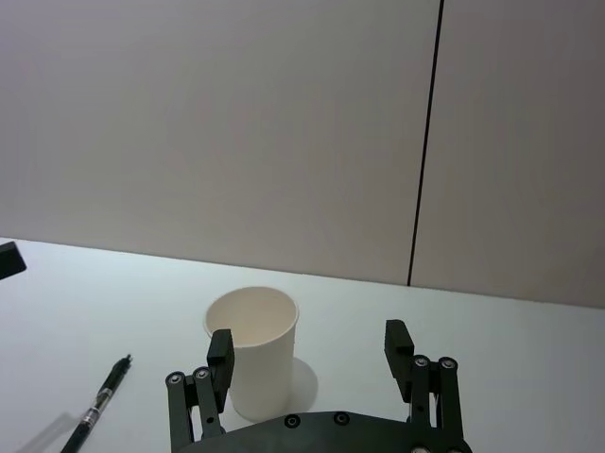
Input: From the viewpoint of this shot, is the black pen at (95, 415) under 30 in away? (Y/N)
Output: Y
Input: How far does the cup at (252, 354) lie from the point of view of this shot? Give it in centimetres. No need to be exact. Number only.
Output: 32
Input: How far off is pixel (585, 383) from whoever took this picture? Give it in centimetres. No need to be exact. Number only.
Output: 40
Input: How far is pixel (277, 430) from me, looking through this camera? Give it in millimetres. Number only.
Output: 96
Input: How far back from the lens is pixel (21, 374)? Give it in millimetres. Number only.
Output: 437
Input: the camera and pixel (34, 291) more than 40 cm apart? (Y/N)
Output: Y
